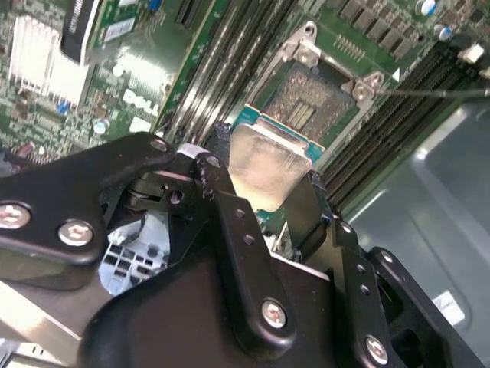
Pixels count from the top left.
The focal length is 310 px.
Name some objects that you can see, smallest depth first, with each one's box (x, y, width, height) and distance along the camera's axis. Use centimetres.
1. green expansion card: [60, 0, 93, 64], 12.3 cm
2. silver heatsink: [9, 15, 79, 91], 18.9 cm
3. green computer motherboard: [0, 0, 490, 169], 19.4 cm
4. metal CPU socket: [263, 64, 91, 78], 20.5 cm

